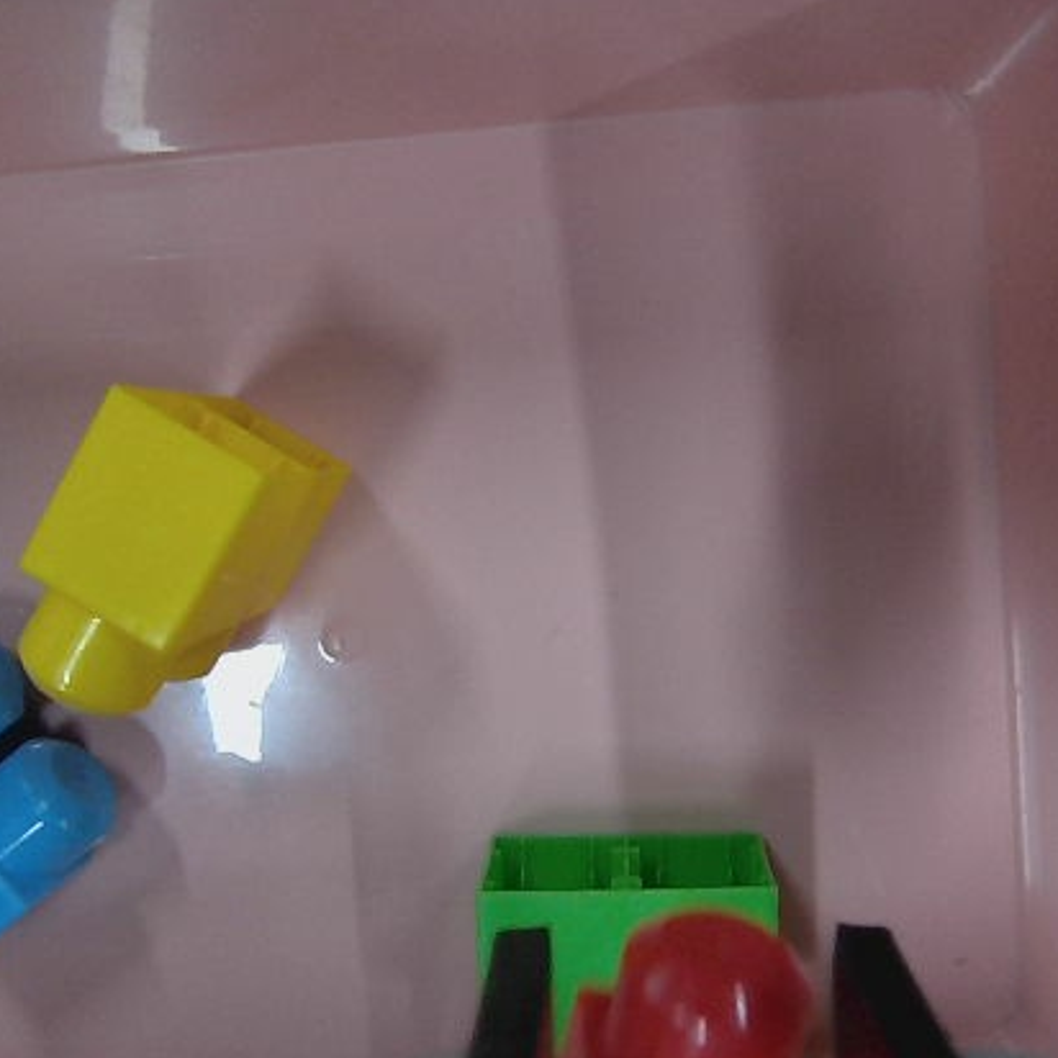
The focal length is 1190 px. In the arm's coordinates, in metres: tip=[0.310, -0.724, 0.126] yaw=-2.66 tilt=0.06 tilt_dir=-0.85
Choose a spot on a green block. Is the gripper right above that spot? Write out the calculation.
Green block: at (589, 889)
Going straight down, the gripper lands at: (691, 997)
Gap right in the image ≈ -0.017 m
Gap up in the image ≈ -0.017 m (measured in the arm's xy plane; from this camera angle, the point appears above the landing spot)
Image right, in the arm's axes = (cos(yaw), sin(yaw)) = (cos(-2.66), sin(-2.66)) = (-0.886, -0.463)
Image up, in the arm's axes = (-sin(yaw), cos(yaw)) = (0.463, -0.886)
Move = gap right × image right + gap up × image up = -0.017 × (-0.886, -0.463) + (-0.017) × (0.463, -0.886) = (0.007, 0.023) m
New position = tip + move = (0.310, -0.724) + (0.007, 0.023) = (0.317, -0.701) m
Distance to move = √(0.007² + 0.023²) = 0.024 m
Lined up (within 0.02 m)? 0.024 ≥ 0.02, so no
